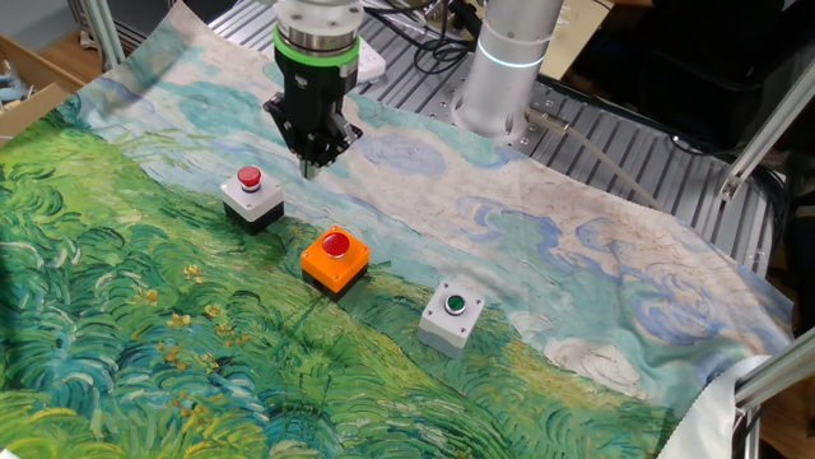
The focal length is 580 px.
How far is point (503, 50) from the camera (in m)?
1.001
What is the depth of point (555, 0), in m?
0.927
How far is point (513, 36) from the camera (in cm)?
97.4
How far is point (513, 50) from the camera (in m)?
0.994
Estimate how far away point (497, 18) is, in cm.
97.2
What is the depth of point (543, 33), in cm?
97.5
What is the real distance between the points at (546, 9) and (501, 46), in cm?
9.9
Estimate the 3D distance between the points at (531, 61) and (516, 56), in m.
0.033
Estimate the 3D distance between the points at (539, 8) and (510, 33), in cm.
6.4
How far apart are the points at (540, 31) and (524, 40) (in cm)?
3.0
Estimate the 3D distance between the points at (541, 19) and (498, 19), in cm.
7.2
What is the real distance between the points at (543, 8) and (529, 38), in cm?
5.7
